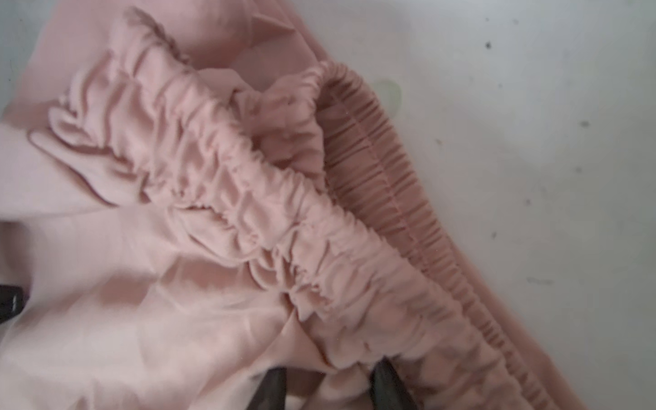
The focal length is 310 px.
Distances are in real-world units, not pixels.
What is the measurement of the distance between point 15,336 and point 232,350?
13.4 centimetres

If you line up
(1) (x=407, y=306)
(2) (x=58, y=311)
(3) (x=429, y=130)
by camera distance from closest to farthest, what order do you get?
(1) (x=407, y=306)
(3) (x=429, y=130)
(2) (x=58, y=311)

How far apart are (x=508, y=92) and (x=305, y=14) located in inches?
3.40

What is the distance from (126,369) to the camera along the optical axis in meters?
0.129

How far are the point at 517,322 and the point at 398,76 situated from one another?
9.3 cm

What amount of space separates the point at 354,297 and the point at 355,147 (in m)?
0.051

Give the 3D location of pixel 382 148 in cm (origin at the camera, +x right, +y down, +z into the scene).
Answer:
(2.0, -1.9, 11.2)

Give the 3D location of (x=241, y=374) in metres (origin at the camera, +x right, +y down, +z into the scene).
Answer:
(-0.029, 0.053, 0.103)

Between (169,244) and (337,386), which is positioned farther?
(169,244)

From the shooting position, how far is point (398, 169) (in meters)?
0.111

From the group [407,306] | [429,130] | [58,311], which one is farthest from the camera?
[58,311]

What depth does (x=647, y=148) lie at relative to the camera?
9.3 centimetres

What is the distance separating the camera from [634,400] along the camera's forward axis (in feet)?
0.304

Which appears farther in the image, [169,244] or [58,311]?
[58,311]

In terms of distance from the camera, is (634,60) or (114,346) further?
(114,346)

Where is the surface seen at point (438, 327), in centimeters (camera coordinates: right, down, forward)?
(3.2, 3.4, 9.0)

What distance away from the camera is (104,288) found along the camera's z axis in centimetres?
13.4

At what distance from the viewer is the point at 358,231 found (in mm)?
91

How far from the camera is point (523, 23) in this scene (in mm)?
104

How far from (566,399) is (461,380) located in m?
0.039

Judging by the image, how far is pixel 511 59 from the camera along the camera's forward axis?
0.105m

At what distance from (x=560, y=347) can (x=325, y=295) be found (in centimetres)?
7.9

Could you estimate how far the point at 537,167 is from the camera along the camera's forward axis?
0.102 metres
